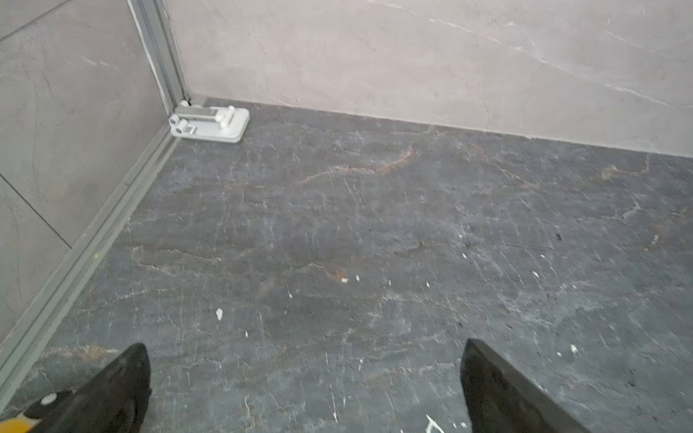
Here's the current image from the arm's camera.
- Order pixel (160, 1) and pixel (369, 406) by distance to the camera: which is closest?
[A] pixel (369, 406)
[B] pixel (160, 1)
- A
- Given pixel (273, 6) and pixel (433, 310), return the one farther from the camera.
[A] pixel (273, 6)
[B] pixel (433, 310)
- A
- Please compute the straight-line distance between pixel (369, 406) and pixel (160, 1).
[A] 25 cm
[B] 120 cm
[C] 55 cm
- C
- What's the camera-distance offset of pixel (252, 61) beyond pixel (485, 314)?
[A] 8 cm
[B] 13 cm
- B
